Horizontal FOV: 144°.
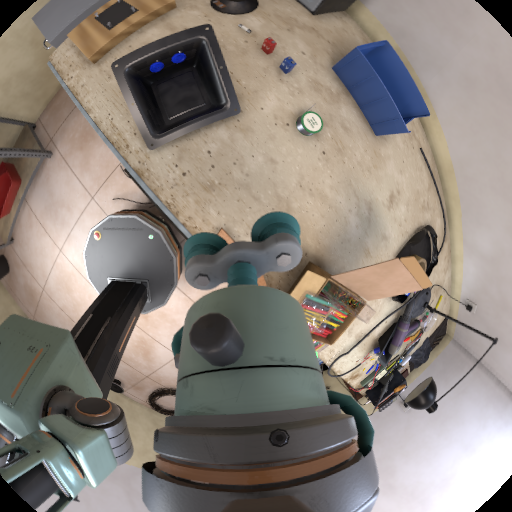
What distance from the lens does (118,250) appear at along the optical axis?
84.0 centimetres

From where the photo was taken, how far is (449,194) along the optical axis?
0.518 m

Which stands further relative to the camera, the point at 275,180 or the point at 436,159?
the point at 436,159

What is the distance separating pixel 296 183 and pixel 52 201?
1.540 meters

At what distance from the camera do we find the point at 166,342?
1.373m

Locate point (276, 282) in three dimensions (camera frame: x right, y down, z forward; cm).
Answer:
(5.3, 6.9, 52.1)

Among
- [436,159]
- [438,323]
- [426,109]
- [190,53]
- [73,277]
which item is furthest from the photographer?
[73,277]

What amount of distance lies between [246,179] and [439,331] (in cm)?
157.5

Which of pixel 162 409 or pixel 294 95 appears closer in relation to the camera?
pixel 294 95

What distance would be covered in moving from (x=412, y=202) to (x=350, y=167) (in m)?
0.298

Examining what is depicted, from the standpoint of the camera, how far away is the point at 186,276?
114mm

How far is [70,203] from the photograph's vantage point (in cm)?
89.2

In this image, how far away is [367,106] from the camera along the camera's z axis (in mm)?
364

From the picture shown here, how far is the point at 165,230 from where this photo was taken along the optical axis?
936 mm

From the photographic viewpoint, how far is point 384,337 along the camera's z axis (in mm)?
705

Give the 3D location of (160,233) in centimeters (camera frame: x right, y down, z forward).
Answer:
(-44.0, -10.4, 86.1)

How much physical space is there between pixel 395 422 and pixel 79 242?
252.2cm

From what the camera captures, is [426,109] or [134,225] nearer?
[426,109]

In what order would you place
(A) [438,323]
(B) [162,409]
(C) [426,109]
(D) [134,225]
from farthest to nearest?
(B) [162,409] > (A) [438,323] > (D) [134,225] > (C) [426,109]

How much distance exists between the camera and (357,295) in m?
0.476

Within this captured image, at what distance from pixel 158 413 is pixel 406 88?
3.138 m

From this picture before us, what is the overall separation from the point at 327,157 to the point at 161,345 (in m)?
1.620

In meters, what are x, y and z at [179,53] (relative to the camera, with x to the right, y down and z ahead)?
(-0.151, -0.400, 0.236)
